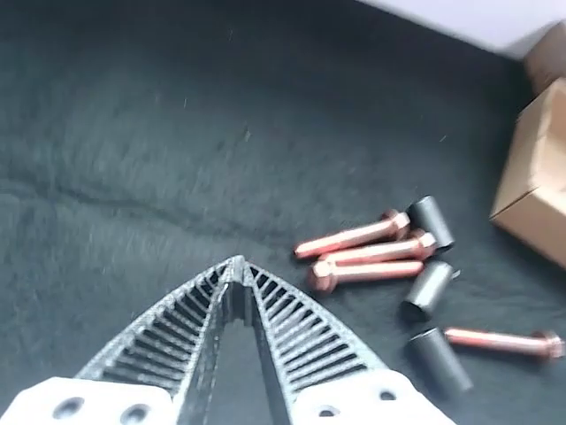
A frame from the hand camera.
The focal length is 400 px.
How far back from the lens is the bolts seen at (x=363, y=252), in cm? ~22.0 centimetres
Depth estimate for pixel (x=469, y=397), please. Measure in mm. ~207 millimetres
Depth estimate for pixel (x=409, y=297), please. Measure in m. ~0.213 metres
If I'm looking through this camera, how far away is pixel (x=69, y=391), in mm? ~71 millimetres
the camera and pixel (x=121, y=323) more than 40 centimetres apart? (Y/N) N
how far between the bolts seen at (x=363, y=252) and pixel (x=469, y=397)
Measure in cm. ~9.0 centimetres
